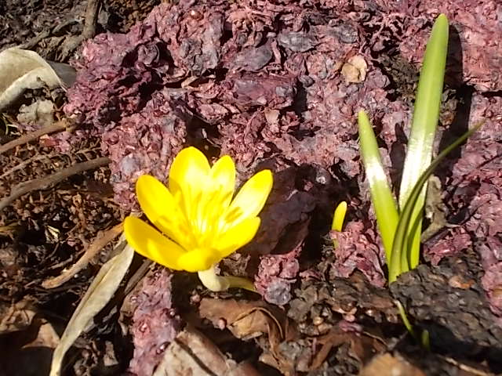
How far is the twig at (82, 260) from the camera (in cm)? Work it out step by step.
Edge pixels: (47, 288), (121, 226)
Actual size ≈ 3.8 cm
Size in the image = sqrt((121 - 47)^2 + (288 - 226)^2) = 97 px
Focal length ≈ 720 px
Distance from the camera = focal length * actual size / size in the image = 720 * 3.8 / 97 = 28.2 cm
